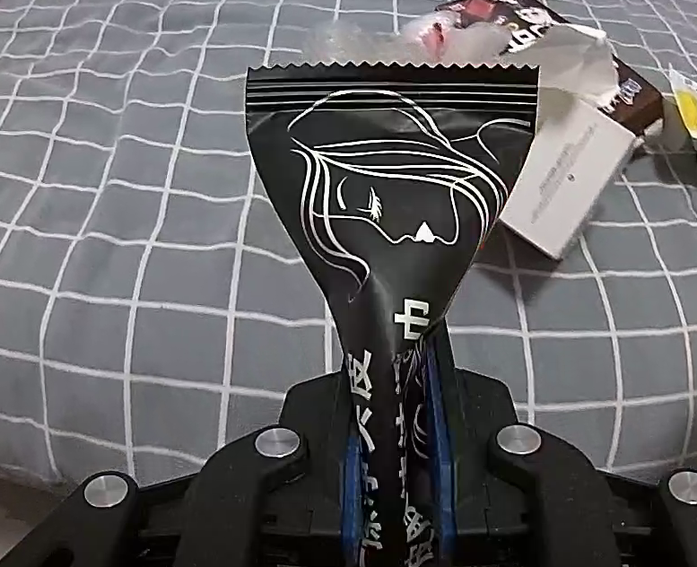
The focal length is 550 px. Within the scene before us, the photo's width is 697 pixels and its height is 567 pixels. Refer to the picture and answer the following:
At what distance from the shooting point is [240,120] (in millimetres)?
339

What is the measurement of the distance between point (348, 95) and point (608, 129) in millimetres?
173

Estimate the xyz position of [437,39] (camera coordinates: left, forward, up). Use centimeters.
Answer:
(-5.4, 31.7, 15.2)

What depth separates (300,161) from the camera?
0.332ft

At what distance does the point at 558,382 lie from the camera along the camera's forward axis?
258 mm

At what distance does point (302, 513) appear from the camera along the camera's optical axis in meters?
0.070

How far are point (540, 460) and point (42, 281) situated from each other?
273mm

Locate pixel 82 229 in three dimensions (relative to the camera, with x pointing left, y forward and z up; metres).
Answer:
(0.150, 0.284, 0.026)

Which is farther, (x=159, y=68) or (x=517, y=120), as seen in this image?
(x=159, y=68)

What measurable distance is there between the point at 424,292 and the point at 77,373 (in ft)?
0.731

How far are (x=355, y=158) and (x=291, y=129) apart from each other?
0.58 inches

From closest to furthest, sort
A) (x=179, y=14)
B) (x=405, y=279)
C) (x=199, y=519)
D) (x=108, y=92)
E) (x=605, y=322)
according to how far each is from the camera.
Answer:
(x=199, y=519), (x=405, y=279), (x=605, y=322), (x=108, y=92), (x=179, y=14)

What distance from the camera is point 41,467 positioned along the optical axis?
260 millimetres

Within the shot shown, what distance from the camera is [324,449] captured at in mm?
81

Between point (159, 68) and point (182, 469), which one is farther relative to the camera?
point (159, 68)

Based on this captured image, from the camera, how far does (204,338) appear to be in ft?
0.851

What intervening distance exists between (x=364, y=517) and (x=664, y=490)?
4.5 cm

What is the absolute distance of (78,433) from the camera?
0.252m

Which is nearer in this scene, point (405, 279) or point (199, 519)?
point (199, 519)

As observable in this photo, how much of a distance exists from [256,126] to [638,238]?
27.8 centimetres

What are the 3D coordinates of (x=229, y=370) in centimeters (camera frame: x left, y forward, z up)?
(5.6, 25.5, -4.1)

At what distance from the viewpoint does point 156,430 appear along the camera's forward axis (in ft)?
0.823

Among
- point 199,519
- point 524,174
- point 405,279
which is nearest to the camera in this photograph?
point 199,519
